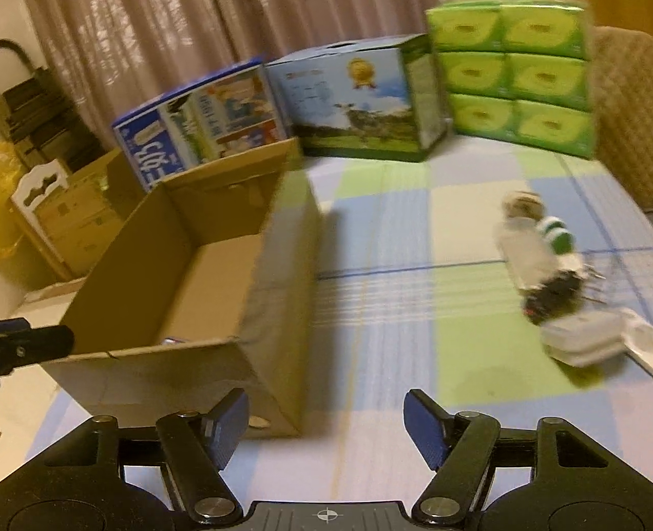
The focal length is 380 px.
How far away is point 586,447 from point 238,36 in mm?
1622

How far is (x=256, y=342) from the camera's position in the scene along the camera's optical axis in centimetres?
24.9

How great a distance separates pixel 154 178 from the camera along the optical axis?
638 millimetres

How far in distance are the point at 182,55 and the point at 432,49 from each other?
1.310 m

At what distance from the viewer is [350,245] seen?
485 mm

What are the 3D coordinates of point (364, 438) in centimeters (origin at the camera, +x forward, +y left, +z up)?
(28.1, -3.1, -13.6)

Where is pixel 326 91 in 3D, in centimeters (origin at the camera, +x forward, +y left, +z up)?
(61.4, 0.0, 29.9)

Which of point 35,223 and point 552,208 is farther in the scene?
point 35,223

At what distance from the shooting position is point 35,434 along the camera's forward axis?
0.372 meters

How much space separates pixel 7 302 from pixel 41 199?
0.514m

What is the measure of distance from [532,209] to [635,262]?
0.140 meters

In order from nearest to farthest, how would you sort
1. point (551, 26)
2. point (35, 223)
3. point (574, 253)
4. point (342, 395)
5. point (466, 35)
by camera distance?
point (342, 395) < point (574, 253) < point (551, 26) < point (466, 35) < point (35, 223)

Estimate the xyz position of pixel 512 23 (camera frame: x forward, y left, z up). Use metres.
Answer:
(0.446, -0.275, 0.372)

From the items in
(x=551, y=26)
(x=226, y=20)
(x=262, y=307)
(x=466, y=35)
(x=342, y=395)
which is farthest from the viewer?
(x=226, y=20)

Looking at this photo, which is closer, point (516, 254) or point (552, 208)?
point (516, 254)

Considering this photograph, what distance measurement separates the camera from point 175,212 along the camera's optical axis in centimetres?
54.4

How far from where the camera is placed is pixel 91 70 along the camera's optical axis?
1497 millimetres

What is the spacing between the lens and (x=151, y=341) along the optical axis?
0.435 m

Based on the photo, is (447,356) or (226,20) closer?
(447,356)

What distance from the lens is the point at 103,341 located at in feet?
1.161

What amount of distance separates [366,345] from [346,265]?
12.5cm

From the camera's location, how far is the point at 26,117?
1348 millimetres

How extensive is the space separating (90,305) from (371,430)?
0.305 m
